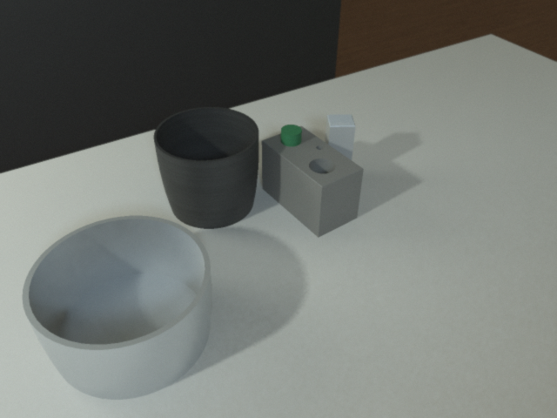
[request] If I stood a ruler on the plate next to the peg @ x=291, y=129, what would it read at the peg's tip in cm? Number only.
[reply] 1
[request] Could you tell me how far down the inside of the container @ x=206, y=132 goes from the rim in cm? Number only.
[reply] 6
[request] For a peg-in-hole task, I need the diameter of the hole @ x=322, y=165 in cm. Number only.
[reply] 2
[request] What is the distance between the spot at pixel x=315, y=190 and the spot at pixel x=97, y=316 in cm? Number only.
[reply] 17
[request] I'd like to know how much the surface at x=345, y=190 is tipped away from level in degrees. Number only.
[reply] 90
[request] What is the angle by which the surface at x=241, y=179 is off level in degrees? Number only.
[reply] 87
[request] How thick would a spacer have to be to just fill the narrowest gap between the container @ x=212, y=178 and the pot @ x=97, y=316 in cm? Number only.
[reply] 5
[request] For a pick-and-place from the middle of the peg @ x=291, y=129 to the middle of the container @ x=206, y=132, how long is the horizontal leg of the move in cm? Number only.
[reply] 7
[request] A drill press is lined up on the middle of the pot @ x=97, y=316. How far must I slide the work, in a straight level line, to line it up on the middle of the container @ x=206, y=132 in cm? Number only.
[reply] 14
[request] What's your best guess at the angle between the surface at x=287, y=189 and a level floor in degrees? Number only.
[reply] 90
